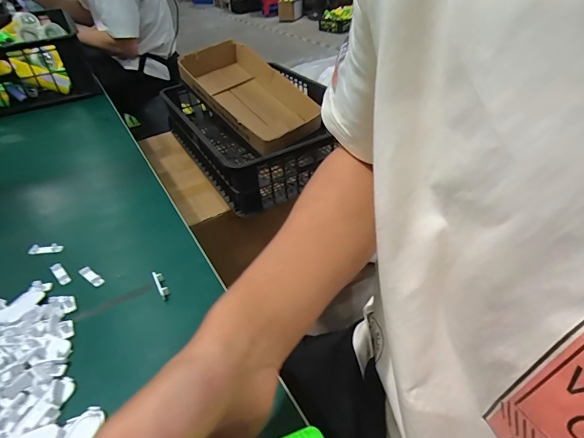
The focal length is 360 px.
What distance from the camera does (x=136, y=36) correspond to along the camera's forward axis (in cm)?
130.8

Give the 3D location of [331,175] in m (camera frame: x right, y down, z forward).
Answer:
(0.036, -0.039, 0.326)

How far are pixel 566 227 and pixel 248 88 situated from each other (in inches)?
42.74

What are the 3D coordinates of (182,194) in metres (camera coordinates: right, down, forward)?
(-0.266, -0.060, 0.871)

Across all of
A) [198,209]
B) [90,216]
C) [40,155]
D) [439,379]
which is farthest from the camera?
[198,209]

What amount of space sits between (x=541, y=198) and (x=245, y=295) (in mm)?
160

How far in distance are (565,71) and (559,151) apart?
0.03m

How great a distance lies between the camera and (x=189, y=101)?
3.724 ft

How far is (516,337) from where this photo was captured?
18.8 centimetres

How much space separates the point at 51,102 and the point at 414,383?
36.89 inches

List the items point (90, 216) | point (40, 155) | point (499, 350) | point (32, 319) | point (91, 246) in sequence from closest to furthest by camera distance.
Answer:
1. point (499, 350)
2. point (32, 319)
3. point (91, 246)
4. point (90, 216)
5. point (40, 155)

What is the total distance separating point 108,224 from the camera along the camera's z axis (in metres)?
0.46

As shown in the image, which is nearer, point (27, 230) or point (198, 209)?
point (27, 230)

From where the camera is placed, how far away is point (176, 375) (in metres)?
0.17

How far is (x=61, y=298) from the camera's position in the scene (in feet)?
1.17

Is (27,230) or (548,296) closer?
(548,296)

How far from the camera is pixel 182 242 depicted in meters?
0.42

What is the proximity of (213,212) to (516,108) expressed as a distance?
2.355ft

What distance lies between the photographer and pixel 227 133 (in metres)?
1.11

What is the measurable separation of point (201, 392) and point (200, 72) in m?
1.10

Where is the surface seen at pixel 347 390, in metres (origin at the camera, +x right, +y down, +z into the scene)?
(0.062, 0.193, 0.403)

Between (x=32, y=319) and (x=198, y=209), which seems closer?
(x=32, y=319)

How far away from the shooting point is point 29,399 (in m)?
0.28
